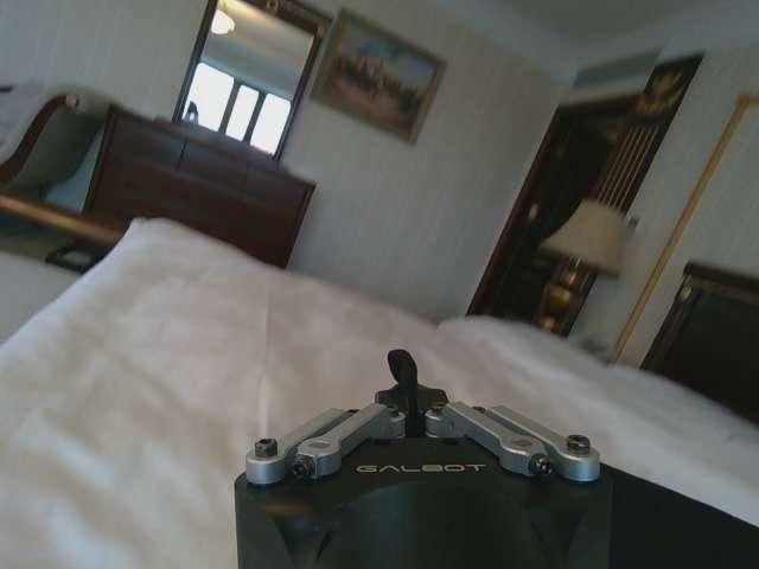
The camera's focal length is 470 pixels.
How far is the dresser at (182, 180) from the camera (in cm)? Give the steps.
Physical size ≈ 112.5 cm
Edges: (99, 158), (303, 214)
Size in pixels = √((303 - 99)² + (214 - 158)²) = 212 px
Depth = focal length · physical size / size in pixels = 470 · 112.5 / 212 = 249.4 cm
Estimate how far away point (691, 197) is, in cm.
223.6
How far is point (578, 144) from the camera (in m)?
3.476
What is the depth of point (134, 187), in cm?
255.4
